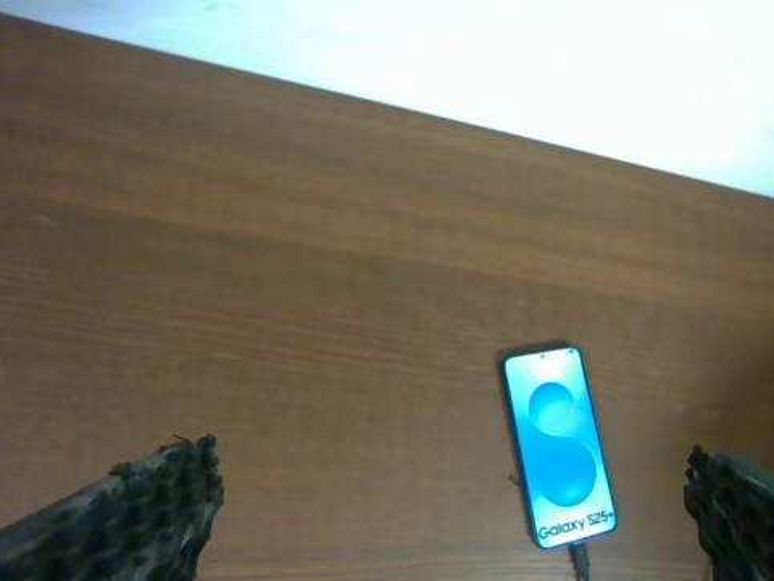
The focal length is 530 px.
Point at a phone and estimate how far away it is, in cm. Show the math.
Pixel: (568, 493)
Endpoints: (540, 350), (578, 541)
Apparent span = sqrt((578 - 540)^2 + (541 - 350)^2) = 195 px
True span ≈ 16.0 cm
Distance = focal length * true span / apparent span = 530 * 16.0 / 195 = 43.5 cm
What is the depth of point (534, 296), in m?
0.48
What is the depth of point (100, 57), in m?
0.43
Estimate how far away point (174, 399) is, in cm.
38.0
